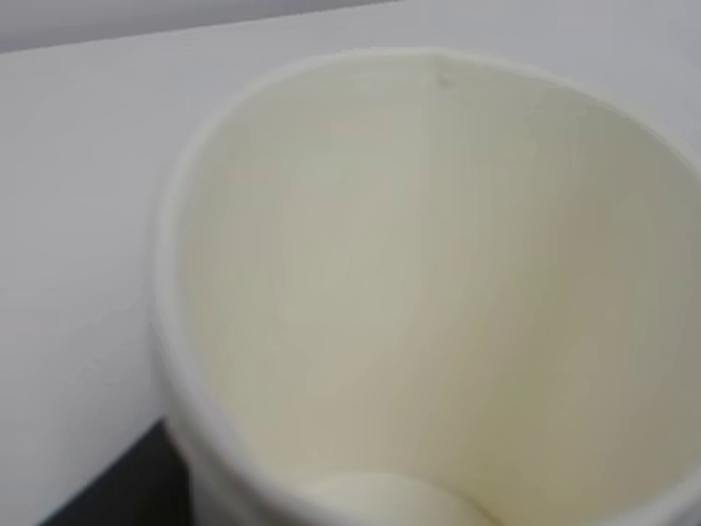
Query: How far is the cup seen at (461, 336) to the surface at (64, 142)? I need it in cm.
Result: About 16.3 cm
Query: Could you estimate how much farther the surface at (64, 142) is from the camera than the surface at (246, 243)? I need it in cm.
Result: About 14.4 cm
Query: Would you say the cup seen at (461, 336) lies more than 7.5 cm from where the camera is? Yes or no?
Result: Yes
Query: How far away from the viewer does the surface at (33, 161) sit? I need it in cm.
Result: About 24.4 cm
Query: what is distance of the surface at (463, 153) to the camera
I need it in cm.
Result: About 12.0 cm
